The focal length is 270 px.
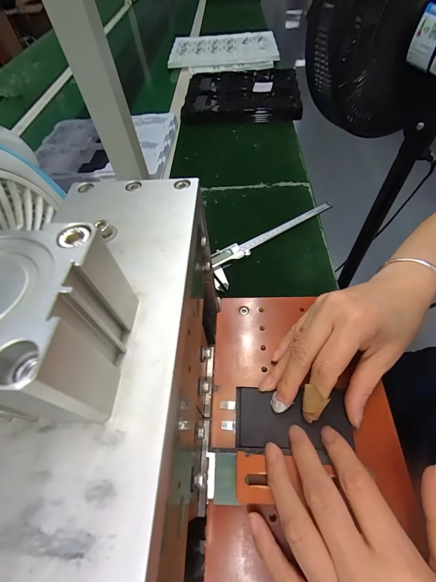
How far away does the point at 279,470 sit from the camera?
0.17 metres

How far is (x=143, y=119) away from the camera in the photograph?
70.5 centimetres

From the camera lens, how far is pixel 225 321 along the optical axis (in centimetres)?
26.4

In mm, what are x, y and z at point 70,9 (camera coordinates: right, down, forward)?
(-146, -282, 291)

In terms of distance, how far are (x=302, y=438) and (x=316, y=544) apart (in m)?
0.06

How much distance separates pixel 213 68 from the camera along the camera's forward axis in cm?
94.8

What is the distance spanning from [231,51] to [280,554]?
1.31 metres

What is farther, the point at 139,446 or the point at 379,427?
the point at 379,427

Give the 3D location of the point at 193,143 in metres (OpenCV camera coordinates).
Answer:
(-0.057, -0.349, 0.664)

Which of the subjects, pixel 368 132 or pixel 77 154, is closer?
pixel 368 132

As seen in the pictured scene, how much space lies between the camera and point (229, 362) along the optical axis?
23.8 cm

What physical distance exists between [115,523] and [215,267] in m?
0.38

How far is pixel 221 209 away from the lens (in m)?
0.54

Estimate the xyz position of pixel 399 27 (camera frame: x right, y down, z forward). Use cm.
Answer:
(27.9, -40.1, 42.1)

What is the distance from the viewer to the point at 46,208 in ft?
1.07

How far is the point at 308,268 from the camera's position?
17.23 inches

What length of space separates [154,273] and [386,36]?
1.903 ft

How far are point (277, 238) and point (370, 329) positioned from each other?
1.031 ft

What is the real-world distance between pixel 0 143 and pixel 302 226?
0.42 metres

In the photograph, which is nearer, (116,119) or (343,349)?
(343,349)

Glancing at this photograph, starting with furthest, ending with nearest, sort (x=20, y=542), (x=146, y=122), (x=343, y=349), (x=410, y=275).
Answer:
1. (x=146, y=122)
2. (x=410, y=275)
3. (x=343, y=349)
4. (x=20, y=542)

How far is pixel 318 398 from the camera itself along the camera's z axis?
0.19 meters

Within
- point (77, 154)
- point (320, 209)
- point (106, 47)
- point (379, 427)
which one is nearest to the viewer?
point (379, 427)
